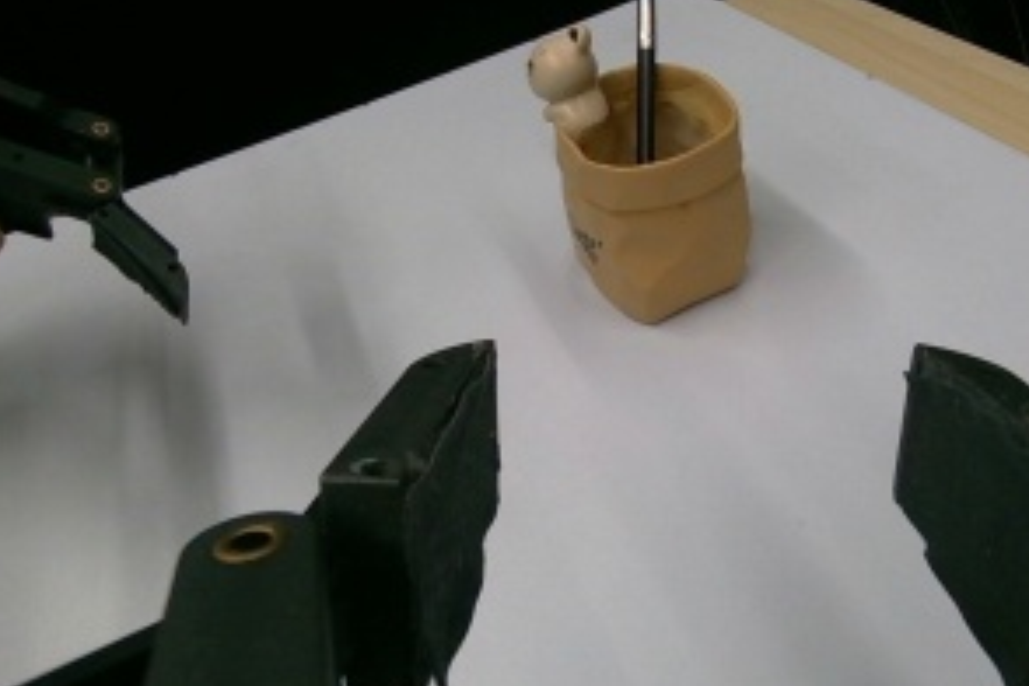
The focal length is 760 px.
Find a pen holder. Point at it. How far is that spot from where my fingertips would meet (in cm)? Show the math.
Where the fingertips would meet: pixel (686, 383), depth ≈ 11.2 cm
Pen holder: pixel (659, 211), depth ≈ 27.5 cm
Ahead = object depth − fingertip depth = 27.5 − 11.2 = 16.3 cm
Right of the fingertips ≈ 0.3 cm
Down from the fingertips ≈ -5.2 cm
Straight-line distance = √(ahead² + right² + down²) = √(16.3² + 0.3² + (-5.2)²) = 17.1 cm
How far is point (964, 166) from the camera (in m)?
0.359
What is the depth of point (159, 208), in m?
0.450
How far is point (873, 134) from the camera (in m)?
0.388
